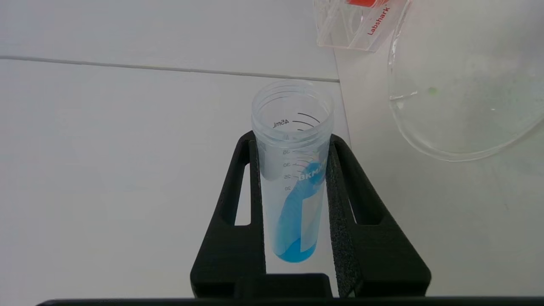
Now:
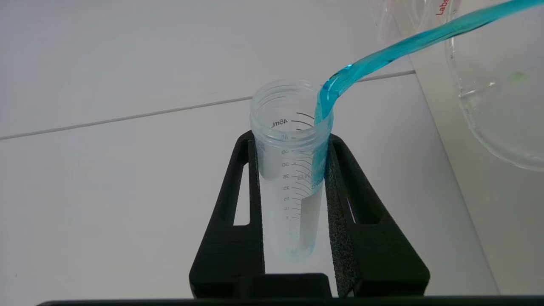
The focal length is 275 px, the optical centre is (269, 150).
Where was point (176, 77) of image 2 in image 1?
[94, 26]
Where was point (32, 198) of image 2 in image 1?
out of view
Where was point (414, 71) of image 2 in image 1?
[338, 80]
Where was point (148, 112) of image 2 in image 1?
[49, 59]
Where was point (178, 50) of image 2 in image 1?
out of view
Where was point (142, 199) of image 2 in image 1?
[25, 162]
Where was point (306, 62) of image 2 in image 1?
[244, 48]
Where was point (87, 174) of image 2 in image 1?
out of view
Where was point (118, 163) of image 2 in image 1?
out of view
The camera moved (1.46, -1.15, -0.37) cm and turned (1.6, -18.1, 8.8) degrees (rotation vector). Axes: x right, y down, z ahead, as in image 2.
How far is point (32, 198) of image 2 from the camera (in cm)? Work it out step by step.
In image 1: out of view, so can't triangulate
Depth by eye ≈ 39.4 cm
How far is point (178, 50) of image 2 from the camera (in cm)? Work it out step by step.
In image 1: out of view, so can't triangulate
Depth by eye ≈ 46.9 cm
